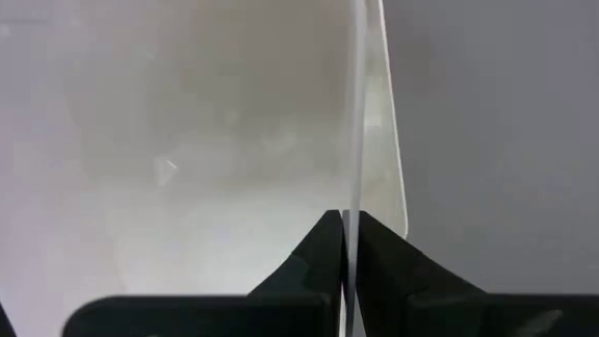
Is the spot at pixel (331, 226) or is the spot at pixel (293, 8) the farther one from the camera?
[a] the spot at pixel (293, 8)
[b] the spot at pixel (331, 226)
Answer:
a
Is the spot at pixel (133, 171) or is the spot at pixel (418, 218) the farther one from the camera?
[a] the spot at pixel (133, 171)
[b] the spot at pixel (418, 218)
Answer:
b
Is the spot at pixel (449, 18) or is the spot at pixel (400, 190) the farther one from the camera?
[a] the spot at pixel (400, 190)
[b] the spot at pixel (449, 18)
Answer:
a
